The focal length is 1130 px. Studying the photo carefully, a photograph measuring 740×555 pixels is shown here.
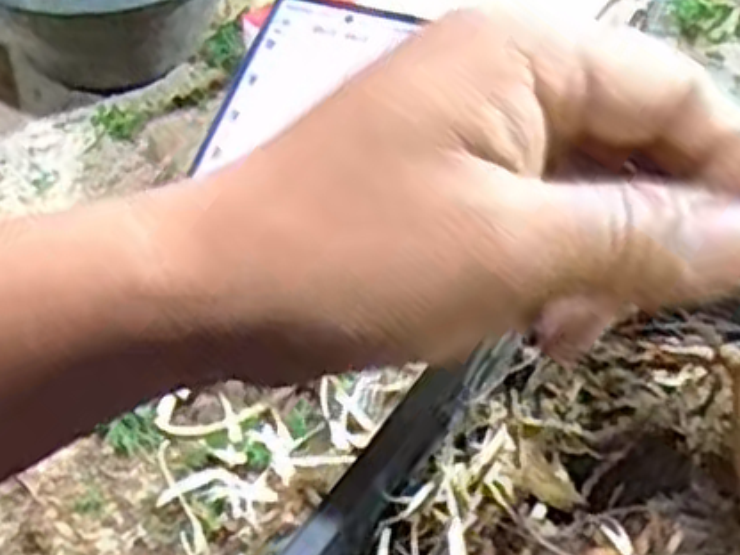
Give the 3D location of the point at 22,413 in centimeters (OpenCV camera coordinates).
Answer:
(-7.7, 3.0, 24.4)

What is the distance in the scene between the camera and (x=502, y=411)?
31.2cm

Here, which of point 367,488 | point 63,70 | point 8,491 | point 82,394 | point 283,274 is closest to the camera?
point 283,274

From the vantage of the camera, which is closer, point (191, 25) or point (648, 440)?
point (648, 440)

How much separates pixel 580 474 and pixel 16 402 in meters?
0.147

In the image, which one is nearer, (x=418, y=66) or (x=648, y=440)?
(x=418, y=66)

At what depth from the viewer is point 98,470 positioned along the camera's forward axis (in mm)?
417

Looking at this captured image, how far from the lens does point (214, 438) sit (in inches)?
16.84

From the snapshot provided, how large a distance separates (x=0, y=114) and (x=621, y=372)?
34.4 centimetres

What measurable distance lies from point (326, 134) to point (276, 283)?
1.31 inches

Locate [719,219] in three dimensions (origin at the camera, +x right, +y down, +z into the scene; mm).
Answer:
(70, -12, 241)

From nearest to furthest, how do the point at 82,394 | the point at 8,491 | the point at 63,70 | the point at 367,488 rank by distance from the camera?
the point at 82,394 → the point at 367,488 → the point at 8,491 → the point at 63,70

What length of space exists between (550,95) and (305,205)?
5.6cm

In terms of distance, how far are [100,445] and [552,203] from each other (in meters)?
0.255

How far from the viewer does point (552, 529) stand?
0.956 ft

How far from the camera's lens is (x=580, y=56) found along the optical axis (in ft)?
0.780

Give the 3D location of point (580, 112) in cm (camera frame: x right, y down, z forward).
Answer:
(4.4, -3.5, 24.5)

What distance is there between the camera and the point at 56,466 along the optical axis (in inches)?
16.33

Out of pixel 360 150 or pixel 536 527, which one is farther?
pixel 536 527

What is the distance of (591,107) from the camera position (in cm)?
24.4

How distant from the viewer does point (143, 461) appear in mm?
422

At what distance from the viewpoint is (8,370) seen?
9.22 inches
